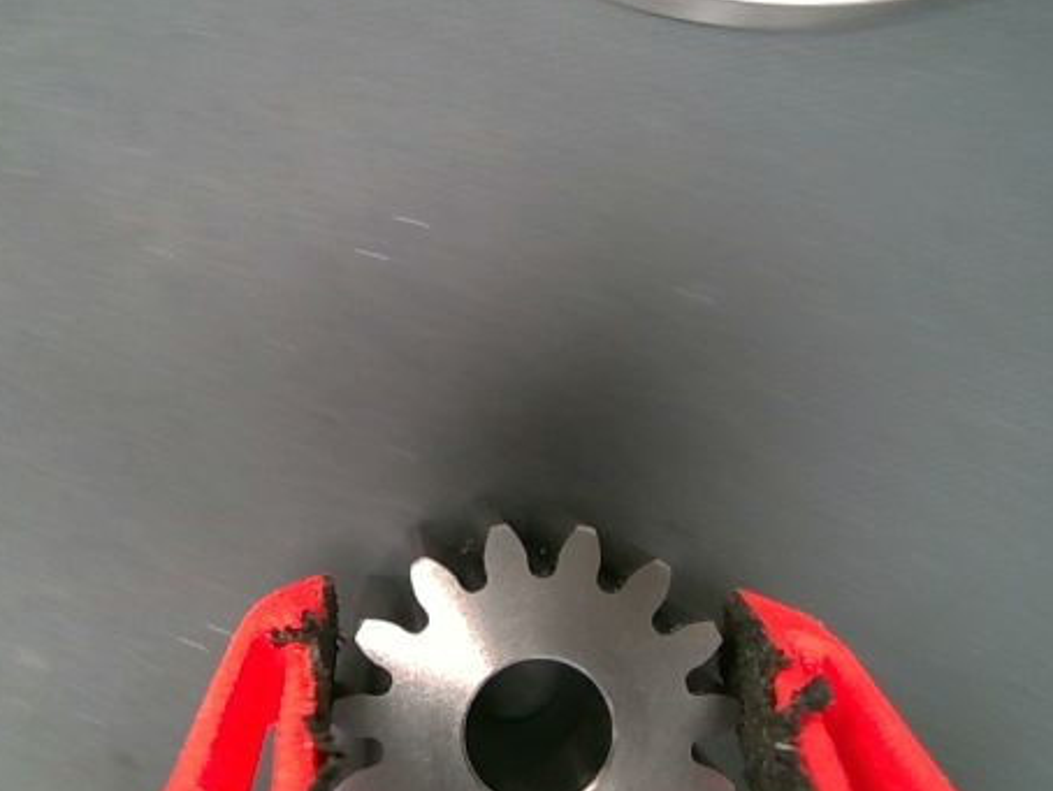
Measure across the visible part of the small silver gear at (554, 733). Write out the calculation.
Physical span ≈ 3.7 cm
Edge pixels: (349, 733), (713, 733)
Span in the image = 713 - 349 = 364 px
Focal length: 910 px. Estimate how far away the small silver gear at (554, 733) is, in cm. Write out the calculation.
Distance from the camera = focal length · physical span / span in the image = 910 · 3.7 / 364 = 9.2 cm
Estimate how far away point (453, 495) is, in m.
0.117
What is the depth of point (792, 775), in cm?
7.5
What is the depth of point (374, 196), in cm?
11.8
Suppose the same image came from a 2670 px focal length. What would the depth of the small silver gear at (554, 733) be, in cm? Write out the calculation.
Distance from the camera = focal length · physical span / span in the image = 2670 · 3.7 / 364 = 27.1 cm
